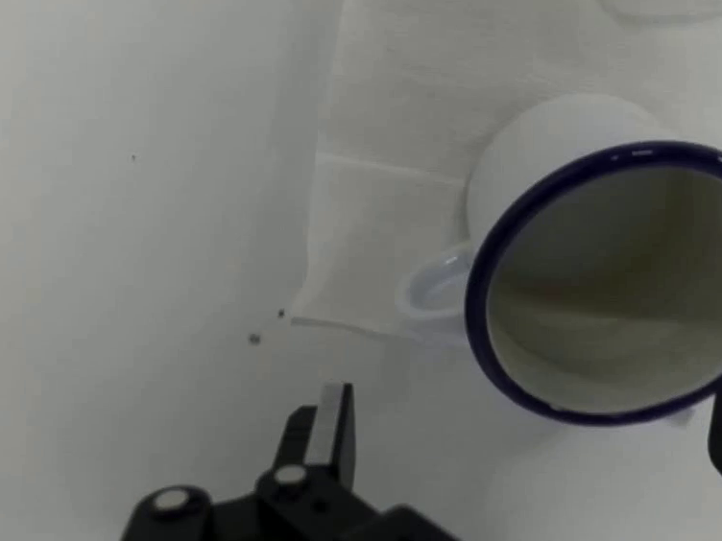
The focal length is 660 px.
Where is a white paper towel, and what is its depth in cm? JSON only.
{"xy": [463, 51], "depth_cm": 22.3}
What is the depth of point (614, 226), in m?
0.252
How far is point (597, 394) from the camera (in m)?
0.215
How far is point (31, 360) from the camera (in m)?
0.296
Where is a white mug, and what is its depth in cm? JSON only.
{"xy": [621, 270], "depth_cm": 26.0}
